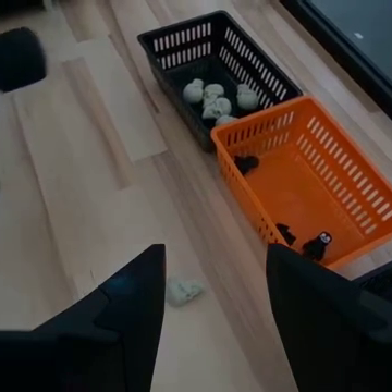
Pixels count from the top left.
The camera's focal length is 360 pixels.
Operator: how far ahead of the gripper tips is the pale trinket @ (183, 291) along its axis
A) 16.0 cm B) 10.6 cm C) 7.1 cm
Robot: A) 16.0 cm
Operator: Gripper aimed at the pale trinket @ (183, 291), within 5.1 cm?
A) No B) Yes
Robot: A) No
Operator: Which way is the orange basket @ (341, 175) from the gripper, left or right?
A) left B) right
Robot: B) right
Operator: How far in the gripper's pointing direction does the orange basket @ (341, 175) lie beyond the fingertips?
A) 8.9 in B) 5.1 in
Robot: A) 8.9 in
